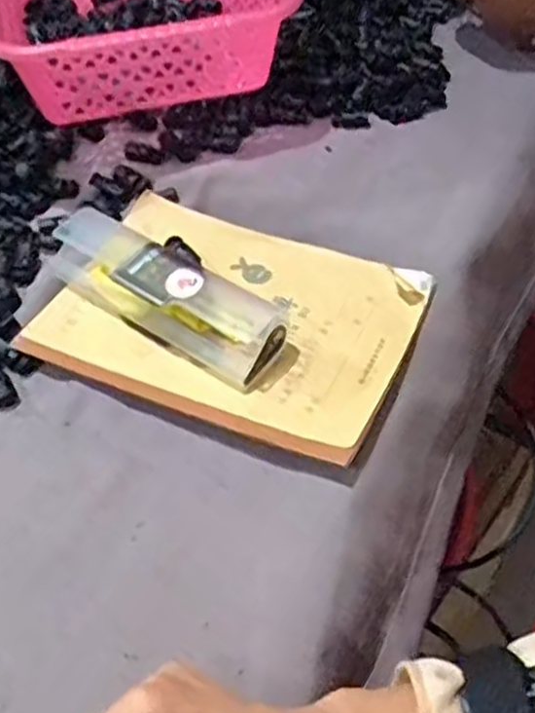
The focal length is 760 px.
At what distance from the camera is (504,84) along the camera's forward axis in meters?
0.59

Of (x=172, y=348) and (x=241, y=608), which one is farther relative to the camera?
(x=172, y=348)

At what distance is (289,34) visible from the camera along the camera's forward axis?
0.58 meters

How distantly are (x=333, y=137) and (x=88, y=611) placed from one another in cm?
36.1

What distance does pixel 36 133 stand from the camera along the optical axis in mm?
558

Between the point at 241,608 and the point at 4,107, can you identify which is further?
the point at 4,107

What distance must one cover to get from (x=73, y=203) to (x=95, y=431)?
19.2 cm

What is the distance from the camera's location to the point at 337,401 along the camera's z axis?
0.41 meters

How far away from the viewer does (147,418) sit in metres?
0.42

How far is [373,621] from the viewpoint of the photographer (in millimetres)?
375

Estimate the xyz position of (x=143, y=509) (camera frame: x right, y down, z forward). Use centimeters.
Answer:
(-6.1, 7.6, 39.1)

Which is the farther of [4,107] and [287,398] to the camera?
[4,107]

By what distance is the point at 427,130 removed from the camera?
56.6cm

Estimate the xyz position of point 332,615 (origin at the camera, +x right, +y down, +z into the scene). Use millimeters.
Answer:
(30, 117, 355)

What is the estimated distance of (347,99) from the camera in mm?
568

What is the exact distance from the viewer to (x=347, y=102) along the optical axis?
56.8 cm

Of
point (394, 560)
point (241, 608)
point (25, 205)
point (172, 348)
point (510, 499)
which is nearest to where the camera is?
point (241, 608)

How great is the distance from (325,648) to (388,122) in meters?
0.38

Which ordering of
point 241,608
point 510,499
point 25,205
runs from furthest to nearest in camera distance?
point 510,499, point 25,205, point 241,608

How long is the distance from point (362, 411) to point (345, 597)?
94 mm

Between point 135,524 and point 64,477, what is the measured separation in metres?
0.05

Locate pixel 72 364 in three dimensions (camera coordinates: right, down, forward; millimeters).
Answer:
(-109, 4, 442)

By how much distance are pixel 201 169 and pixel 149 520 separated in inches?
10.07
